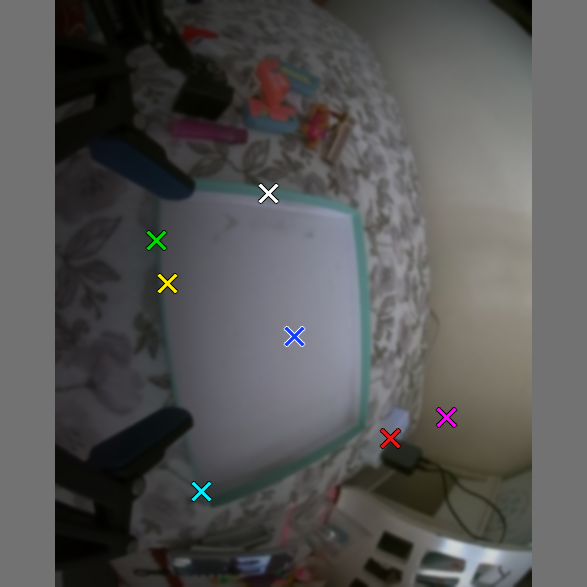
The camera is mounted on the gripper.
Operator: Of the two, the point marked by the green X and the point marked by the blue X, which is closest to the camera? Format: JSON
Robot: {"value": "point marked by the green X"}
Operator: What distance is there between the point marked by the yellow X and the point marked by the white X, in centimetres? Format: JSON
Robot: {"value_cm": 12.0}
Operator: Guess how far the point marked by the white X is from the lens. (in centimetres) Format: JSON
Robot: {"value_cm": 21.8}
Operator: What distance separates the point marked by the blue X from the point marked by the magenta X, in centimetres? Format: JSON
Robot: {"value_cm": 49.3}
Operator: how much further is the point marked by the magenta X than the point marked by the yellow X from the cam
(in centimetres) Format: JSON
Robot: {"value_cm": 28.4}
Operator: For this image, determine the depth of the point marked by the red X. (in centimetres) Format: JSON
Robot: {"value_cm": 35.8}
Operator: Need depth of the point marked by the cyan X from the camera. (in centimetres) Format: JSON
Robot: {"value_cm": 17.1}
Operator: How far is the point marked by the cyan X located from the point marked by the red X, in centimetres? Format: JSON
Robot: {"value_cm": 32.2}
